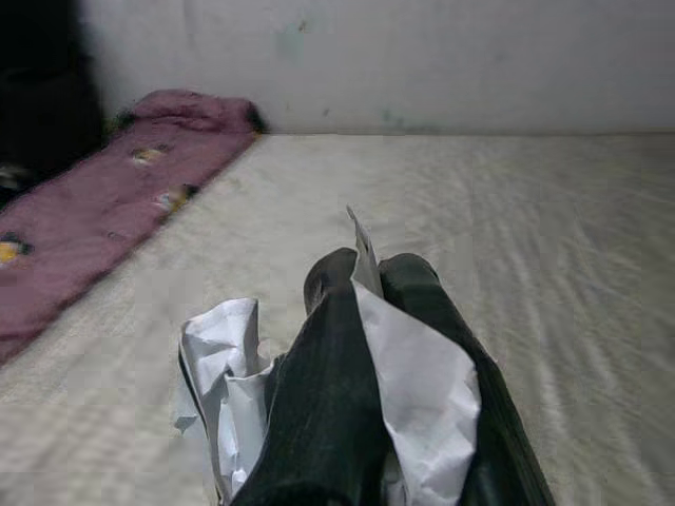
**Question:** Determine the distance from pixel x=164, y=391 to pixel x=594, y=392. Measure in m. A rough figure will do.
**Answer:** I'd say 0.54m.

**Question:** How far is pixel x=657, y=433 to pixel x=570, y=18? Measure in m. A rough figure will do.
**Answer:** roughly 1.01m

**Question:** Depth comparison between pixel x=594, y=392 and pixel x=98, y=220: which is farther?
**Answer:** Pixel x=98, y=220 is further.

**Question:** Could you figure out which of pixel x=253, y=106 and pixel x=657, y=433 is farther away?
**Answer:** Pixel x=253, y=106 lies farther out.

**Question:** Can you estimate how far pixel x=253, y=106 is from pixel x=98, y=220? Measure in m. A rough figure will do.
**Answer:** About 0.59m, straight-line.

**Question:** How far does the camera sit from pixel x=164, y=391? Measure in m. A rough figure will do.
**Answer:** 0.56m.

**Question:** what depth is pixel x=570, y=18 at
Measure in m. A rough figure will do.
**Answer:** Its depth is about 1.07m.

**Question:** What's the depth to pixel x=585, y=338? Measure in m. A rough figure will do.
**Answer:** Its depth is about 0.59m.

